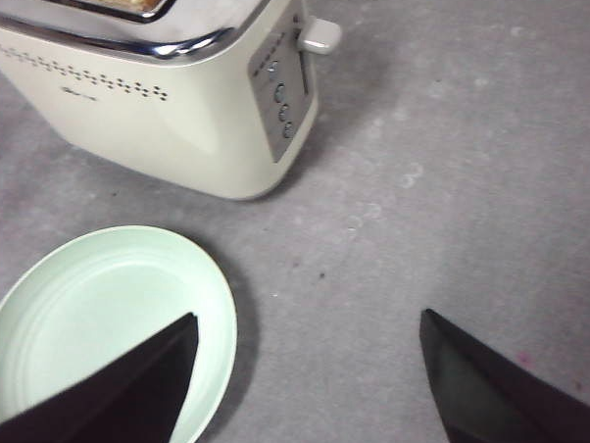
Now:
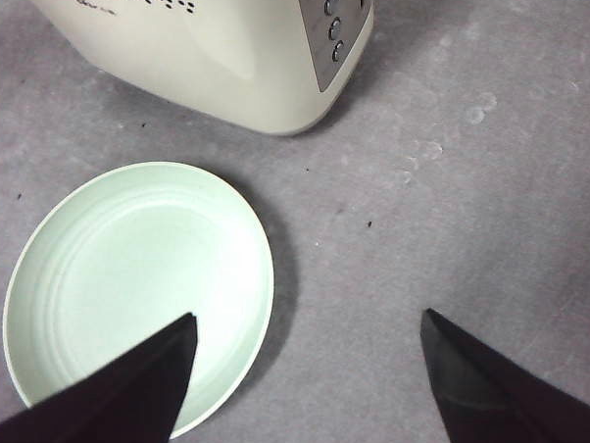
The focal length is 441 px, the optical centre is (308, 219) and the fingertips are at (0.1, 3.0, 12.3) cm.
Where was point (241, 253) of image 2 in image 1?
[206, 306]
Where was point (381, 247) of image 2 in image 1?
[333, 295]
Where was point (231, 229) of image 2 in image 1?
[197, 285]
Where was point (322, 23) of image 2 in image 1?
[273, 108]
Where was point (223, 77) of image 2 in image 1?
[190, 152]
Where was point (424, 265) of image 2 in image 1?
[371, 310]
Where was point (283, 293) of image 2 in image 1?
[245, 342]
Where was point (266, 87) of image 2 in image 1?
[227, 160]
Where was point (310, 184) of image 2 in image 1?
[268, 242]
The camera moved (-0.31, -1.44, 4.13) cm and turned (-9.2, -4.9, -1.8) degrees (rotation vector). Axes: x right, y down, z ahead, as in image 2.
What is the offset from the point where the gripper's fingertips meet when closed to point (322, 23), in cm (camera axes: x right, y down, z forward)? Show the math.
In image 1: (273, 108)
Lens distortion: small
Without the rotation = (273, 108) rotated by (9.2, 4.9, 1.8) degrees = (315, 29)
Shift in x = 315 - 322 = -7 px, too small to triangulate
Depth ≈ 26.7 cm
Right of the camera = (x - centre x) · depth / focal length = (322 - 308) · 26.7 / 441 = 0.8 cm
Down from the camera = (y - centre y) · depth / focal length = (23 - 219) · 26.7 / 441 = -11.9 cm
From the fingertips = (right, down, depth) - fingertips = (0.8, -11.9, 26.7) - (0.1, 3.0, 12.3) = (0.7, -14.9, 14.4) cm
Between the fingers? no
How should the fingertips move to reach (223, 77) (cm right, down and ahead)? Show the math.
In image 1: (190, 152)
Lens distortion: small
Without the rotation = (190, 152) rotated by (9.2, 4.9, 1.8) degrees = (229, 76)
Shift in x = 229 - 223 = 6 px, too small to triangulate
Depth ≈ 28.2 cm
Right of the camera = (x - centre x) · depth / focal length = (223 - 308) · 28.2 / 441 = -5.4 cm
Down from the camera = (y - centre y) · depth / focal length = (77 - 219) · 28.2 / 441 = -9.1 cm
From the fingertips = (right, down, depth) - fingertips = (-5.4, -9.1, 28.2) - (0.1, 3.0, 12.3) = (-5.5, -12.1, 15.9) cm
Between the fingers? no
